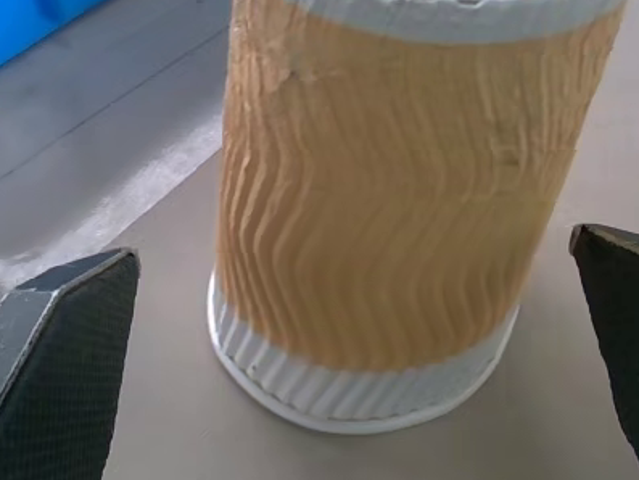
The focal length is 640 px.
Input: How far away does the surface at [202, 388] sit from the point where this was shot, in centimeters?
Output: 12.3 centimeters
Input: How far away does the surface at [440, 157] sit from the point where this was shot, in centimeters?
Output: 8.5 centimeters
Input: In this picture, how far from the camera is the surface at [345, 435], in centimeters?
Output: 11.9 centimeters
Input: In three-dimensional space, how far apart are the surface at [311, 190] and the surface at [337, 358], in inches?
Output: 1.3 inches
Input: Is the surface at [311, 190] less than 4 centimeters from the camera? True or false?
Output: false
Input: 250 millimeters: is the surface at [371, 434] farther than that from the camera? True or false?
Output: false
